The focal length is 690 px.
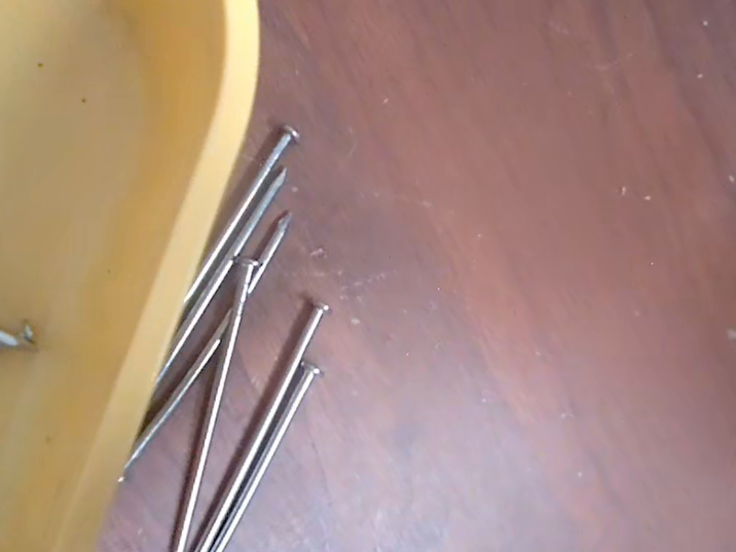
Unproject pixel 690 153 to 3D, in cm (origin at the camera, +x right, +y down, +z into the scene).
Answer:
(11.2, -4.0, 23.7)

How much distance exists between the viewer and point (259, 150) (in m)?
0.184

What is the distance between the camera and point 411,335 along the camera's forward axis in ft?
0.654

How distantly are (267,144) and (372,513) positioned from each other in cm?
10.0

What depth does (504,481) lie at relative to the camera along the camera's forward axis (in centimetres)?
20.9

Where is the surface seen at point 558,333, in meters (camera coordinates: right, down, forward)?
(0.060, 0.017, 0.217)

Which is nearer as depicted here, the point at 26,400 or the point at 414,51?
the point at 26,400

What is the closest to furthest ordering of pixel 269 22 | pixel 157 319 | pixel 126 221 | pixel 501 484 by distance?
pixel 157 319 → pixel 126 221 → pixel 269 22 → pixel 501 484

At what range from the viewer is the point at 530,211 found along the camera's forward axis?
21.4cm

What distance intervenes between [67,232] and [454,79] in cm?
11.4

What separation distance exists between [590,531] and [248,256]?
136 millimetres

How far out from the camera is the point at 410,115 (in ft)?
0.657

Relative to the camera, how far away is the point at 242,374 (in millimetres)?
182

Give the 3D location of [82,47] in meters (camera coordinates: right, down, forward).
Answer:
(-0.069, -0.052, 0.168)

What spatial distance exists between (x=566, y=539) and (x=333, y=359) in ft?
0.311

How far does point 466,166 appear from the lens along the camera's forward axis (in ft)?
0.676

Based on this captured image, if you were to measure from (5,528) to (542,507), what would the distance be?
0.147m

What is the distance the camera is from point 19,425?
0.163m

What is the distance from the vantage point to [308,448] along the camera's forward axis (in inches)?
7.41

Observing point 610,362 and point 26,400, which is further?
point 610,362

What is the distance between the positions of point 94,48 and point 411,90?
85 mm

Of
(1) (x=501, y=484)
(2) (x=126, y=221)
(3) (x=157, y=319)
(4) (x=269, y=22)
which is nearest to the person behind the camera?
(3) (x=157, y=319)

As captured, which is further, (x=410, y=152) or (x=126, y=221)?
(x=410, y=152)
